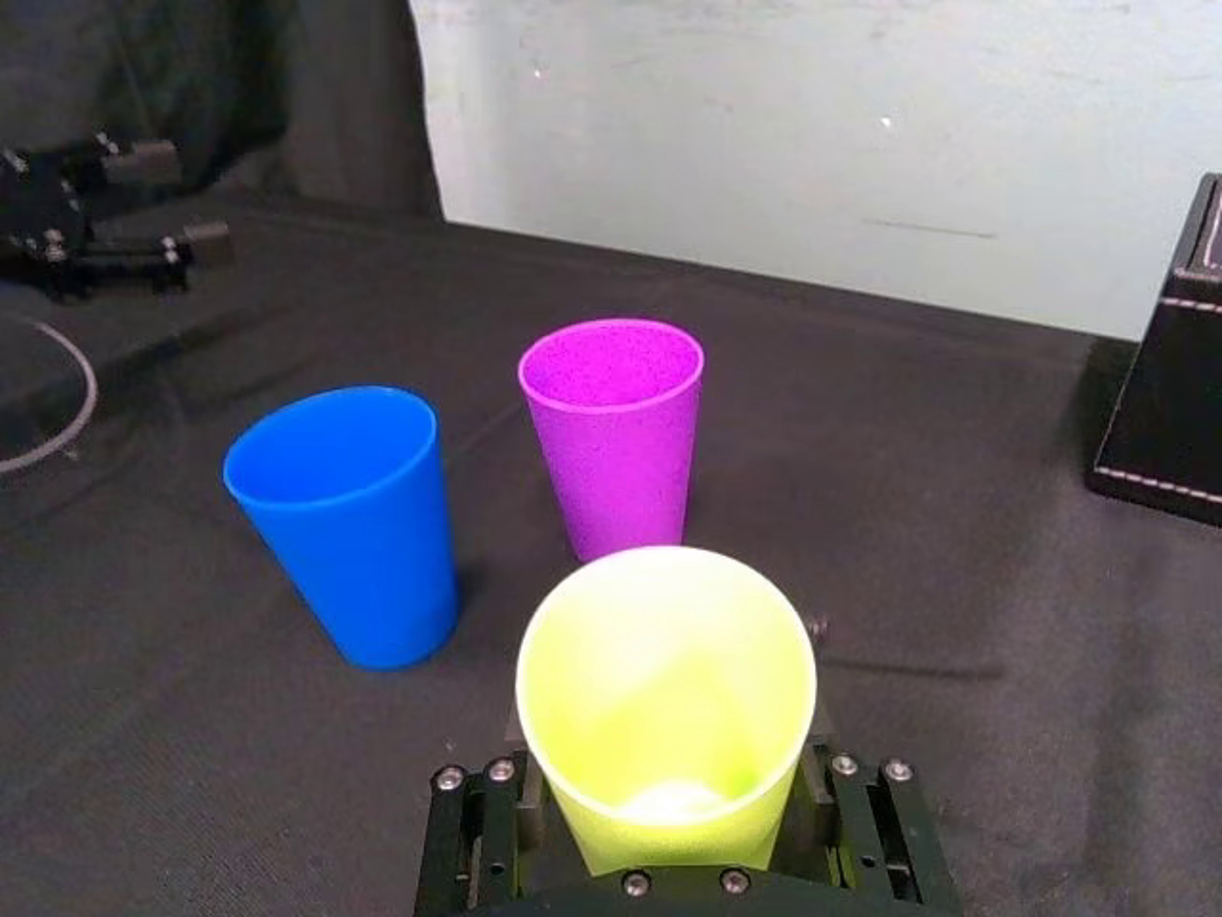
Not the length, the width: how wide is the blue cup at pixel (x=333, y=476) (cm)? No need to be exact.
Around 6 centimetres across.

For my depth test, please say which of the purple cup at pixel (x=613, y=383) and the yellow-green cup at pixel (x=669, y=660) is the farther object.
the purple cup

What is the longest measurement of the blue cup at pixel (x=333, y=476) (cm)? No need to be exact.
Somewhere around 9 centimetres.

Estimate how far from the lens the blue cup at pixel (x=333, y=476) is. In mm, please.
It's about 264 millimetres away.

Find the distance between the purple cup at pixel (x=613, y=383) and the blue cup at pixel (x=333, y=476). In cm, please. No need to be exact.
Around 11 centimetres.

